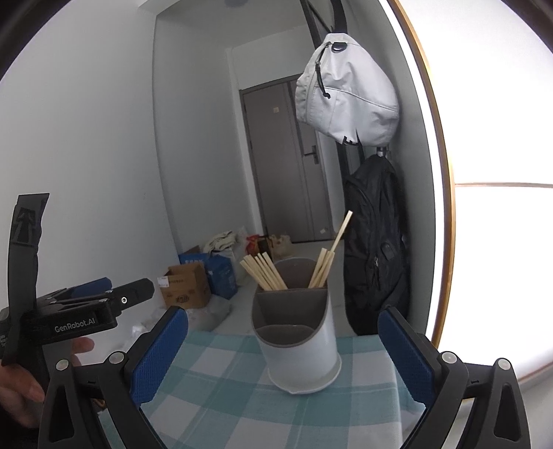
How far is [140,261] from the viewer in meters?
1.141

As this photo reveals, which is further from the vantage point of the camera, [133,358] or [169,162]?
[169,162]

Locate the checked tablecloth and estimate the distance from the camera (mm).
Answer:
(241, 403), 255 mm

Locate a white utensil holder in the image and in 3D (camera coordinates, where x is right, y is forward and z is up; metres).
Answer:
(300, 355), at (0.028, 0.241, -0.157)

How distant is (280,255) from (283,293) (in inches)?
74.31

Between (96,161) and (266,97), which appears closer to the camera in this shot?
(96,161)

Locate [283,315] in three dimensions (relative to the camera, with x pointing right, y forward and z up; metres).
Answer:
(0.010, 0.311, -0.130)

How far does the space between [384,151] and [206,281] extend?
3.864 ft

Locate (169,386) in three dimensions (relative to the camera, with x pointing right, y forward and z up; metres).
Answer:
(-0.191, 0.289, -0.275)

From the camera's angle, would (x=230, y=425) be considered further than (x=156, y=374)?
Yes

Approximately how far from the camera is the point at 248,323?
1.193m

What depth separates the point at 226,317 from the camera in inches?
50.26

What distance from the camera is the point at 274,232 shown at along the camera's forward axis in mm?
2825

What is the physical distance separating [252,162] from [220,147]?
0.559 metres

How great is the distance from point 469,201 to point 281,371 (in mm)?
374

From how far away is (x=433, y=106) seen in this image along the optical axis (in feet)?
0.807

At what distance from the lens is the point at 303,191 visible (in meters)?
2.593

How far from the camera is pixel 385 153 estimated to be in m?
0.490

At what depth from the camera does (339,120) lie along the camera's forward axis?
0.432 m
